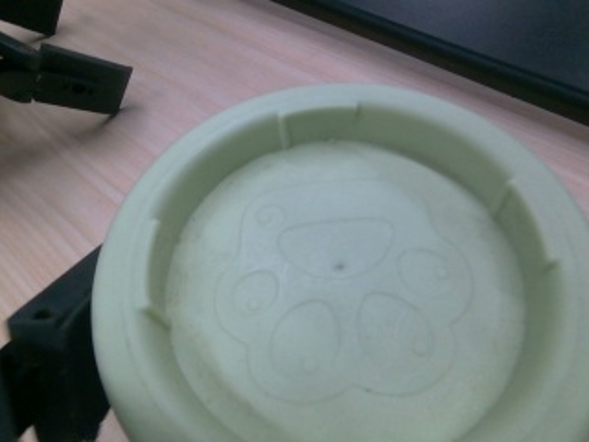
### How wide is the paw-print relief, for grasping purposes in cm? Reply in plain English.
About 4.0 centimetres, judging by the image.

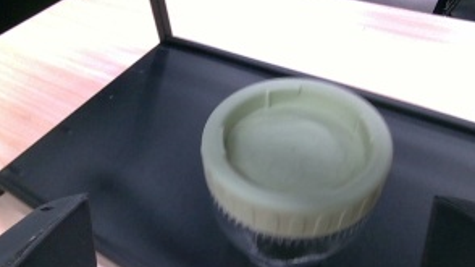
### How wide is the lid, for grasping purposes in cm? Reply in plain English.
About 7.6 centimetres, judging by the image.

